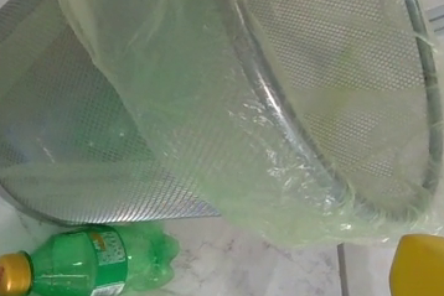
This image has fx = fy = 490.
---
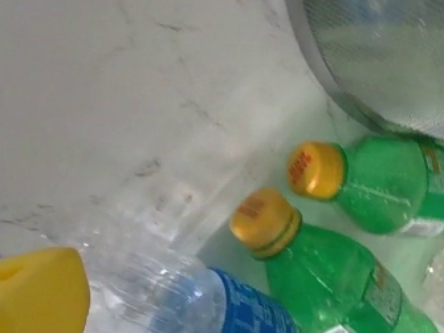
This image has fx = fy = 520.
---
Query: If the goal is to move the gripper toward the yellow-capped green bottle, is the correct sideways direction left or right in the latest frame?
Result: right
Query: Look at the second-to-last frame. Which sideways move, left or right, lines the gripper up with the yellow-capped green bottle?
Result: left
